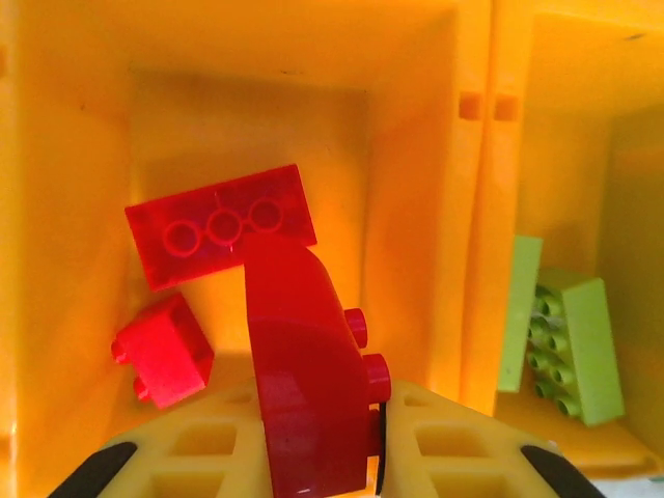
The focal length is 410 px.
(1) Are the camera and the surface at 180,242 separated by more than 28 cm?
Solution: No.
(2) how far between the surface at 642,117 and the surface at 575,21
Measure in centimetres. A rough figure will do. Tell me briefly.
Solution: About 10 cm.
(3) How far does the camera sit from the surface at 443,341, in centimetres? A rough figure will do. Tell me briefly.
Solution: Approximately 11 cm.
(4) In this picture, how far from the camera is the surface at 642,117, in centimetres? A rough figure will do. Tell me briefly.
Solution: About 18 cm from the camera.
